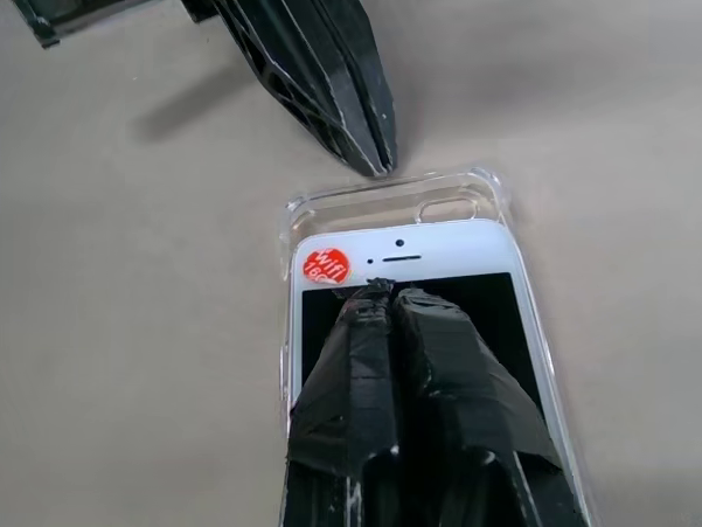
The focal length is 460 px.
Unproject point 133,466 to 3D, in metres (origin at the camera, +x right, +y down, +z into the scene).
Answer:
(-0.052, 0.049, 0.108)

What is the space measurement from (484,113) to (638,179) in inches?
1.75

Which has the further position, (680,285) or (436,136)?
(436,136)

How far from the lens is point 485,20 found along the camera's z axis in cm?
14.8

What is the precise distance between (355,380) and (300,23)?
0.093 m

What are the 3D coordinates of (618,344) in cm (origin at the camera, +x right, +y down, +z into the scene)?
(6.1, 1.8, 10.6)

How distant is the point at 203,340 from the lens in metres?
0.120

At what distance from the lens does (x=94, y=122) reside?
15.3cm

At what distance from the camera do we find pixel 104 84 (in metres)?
0.159

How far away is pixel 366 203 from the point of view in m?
0.129

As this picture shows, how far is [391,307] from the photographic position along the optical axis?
9.4cm

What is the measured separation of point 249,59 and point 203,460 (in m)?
0.105

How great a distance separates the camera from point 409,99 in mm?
140

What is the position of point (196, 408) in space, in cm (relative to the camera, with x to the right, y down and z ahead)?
(-3.8, 3.6, 11.2)

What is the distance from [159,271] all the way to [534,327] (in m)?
0.100

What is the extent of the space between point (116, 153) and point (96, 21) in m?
0.038

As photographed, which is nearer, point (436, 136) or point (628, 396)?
point (628, 396)

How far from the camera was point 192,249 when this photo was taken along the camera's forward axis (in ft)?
0.429

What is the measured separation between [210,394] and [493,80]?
11.9cm

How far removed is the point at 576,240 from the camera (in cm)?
11.7
